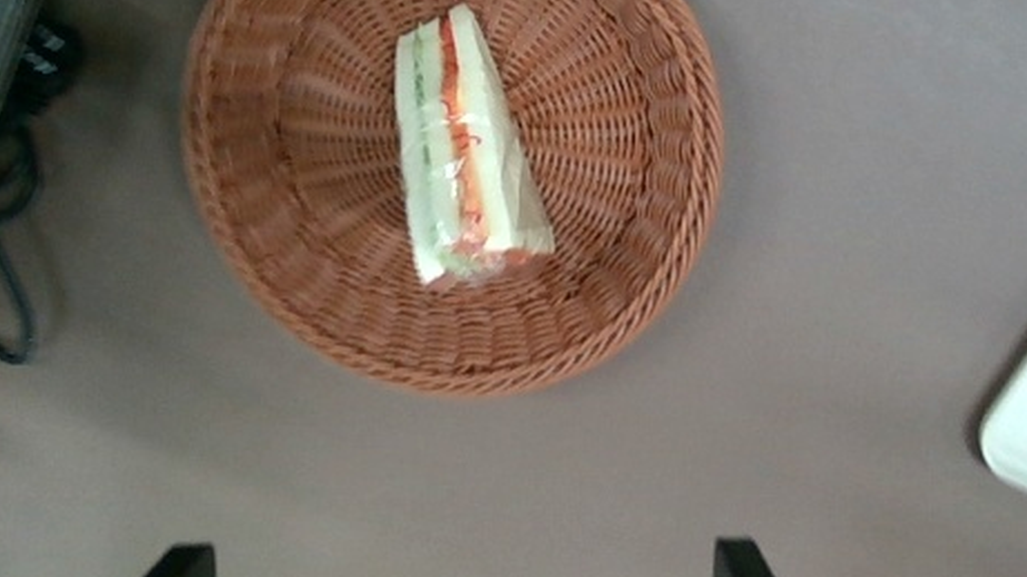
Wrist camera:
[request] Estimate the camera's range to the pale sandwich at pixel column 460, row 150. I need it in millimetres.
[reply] Around 424 mm.
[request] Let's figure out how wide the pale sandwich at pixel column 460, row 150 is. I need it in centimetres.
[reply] Maybe 6.2 cm.
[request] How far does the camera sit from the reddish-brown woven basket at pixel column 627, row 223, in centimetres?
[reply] It's about 52.6 cm away.
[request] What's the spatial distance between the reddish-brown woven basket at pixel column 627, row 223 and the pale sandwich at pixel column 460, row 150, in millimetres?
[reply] Somewhere around 139 mm.
